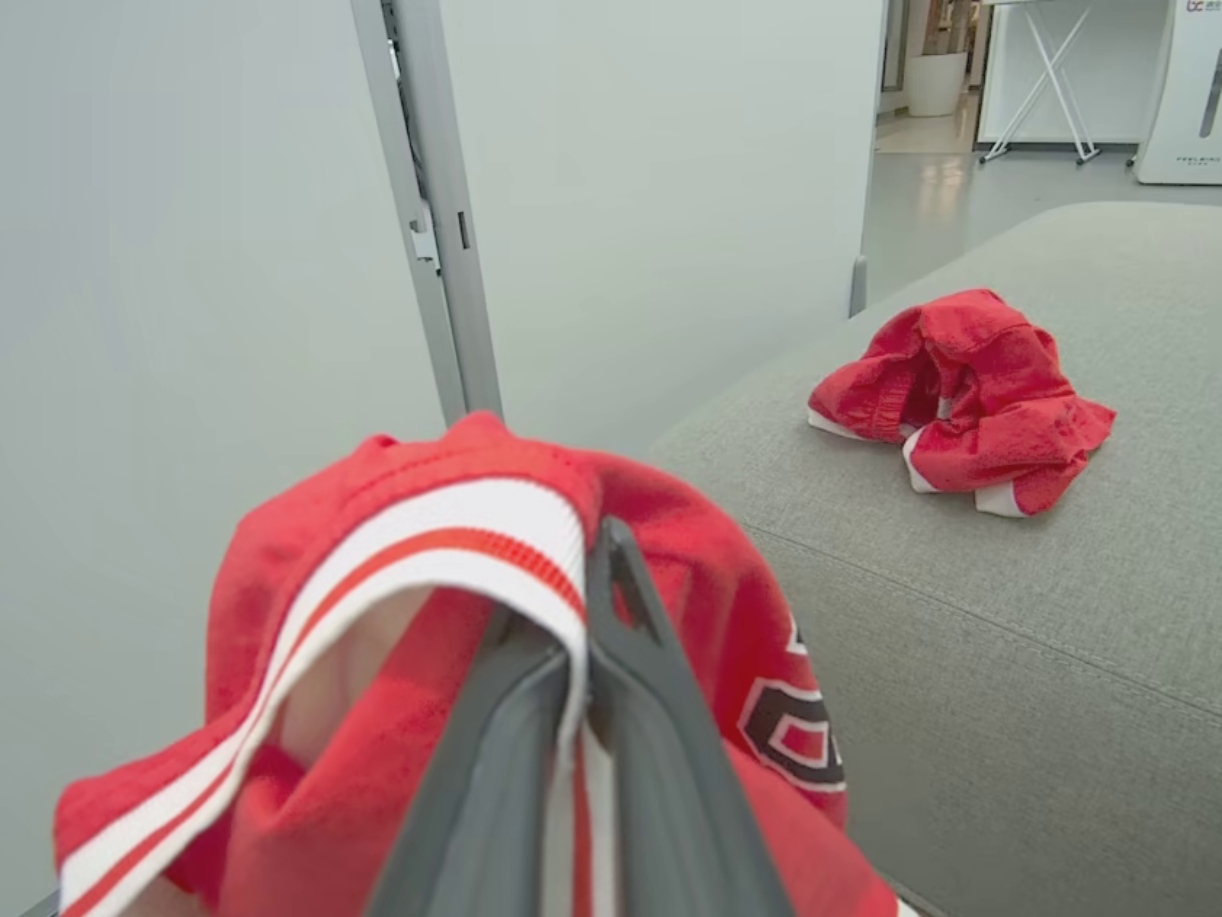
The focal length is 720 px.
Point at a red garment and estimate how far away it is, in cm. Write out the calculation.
Pixel: (953, 390)
Edges: (875, 337), (1071, 482)
Size in the image = √((1071 - 875)² + (482 - 337)²) = 244 px
Actual size ≈ 14.2 cm
Distance from the camera = focal length × actual size / size in the image = 720 × 14.2 / 244 = 41.9 cm
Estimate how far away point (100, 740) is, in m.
0.575
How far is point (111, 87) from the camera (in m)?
0.459
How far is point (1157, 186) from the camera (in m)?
2.754
